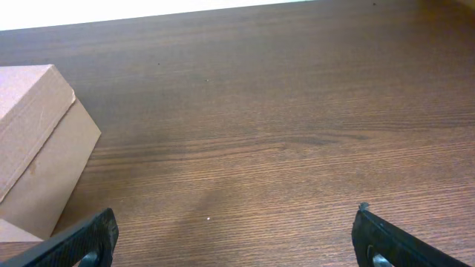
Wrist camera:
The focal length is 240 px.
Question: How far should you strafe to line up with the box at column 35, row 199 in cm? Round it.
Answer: left: 17 cm

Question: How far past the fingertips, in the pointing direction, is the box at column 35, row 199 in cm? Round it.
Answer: about 9 cm

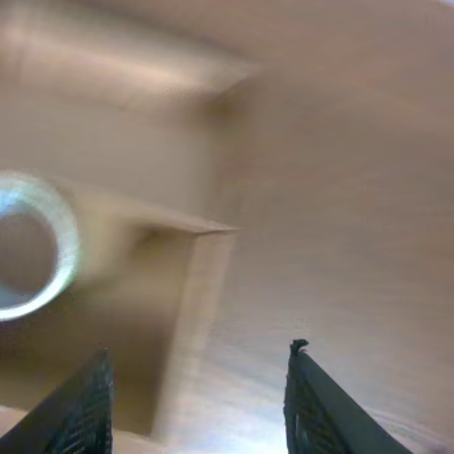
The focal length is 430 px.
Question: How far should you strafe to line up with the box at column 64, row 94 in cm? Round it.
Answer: left: 12 cm

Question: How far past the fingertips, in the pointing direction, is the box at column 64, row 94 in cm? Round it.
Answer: about 31 cm

